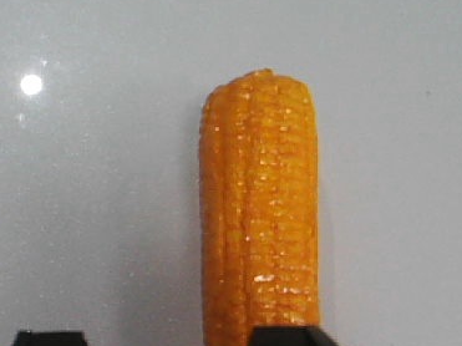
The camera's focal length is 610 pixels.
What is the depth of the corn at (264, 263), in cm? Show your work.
Actual span ≈ 3.8 cm
Edges: (203, 264), (316, 263)
Span in pixels = √((316 − 203)² + (264 − 263)²) = 113 px
Distance = focal length × actual span ÷ span in pixels = 610 × 3.8 ÷ 113 = 20.5 cm
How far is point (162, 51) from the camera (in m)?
0.277
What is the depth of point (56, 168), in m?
0.259
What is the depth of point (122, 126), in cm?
26.5
